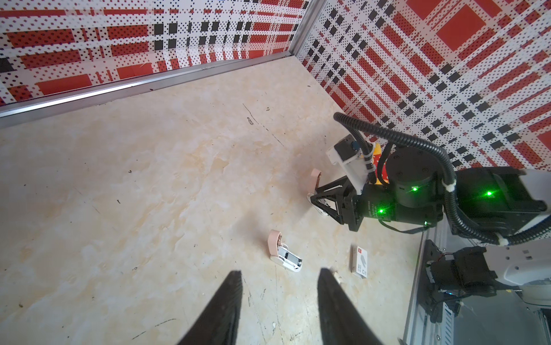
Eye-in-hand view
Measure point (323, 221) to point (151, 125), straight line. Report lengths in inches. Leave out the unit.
15.7

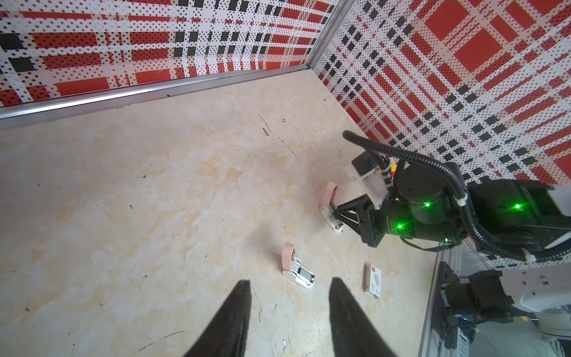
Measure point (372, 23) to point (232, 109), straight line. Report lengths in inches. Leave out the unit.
20.8

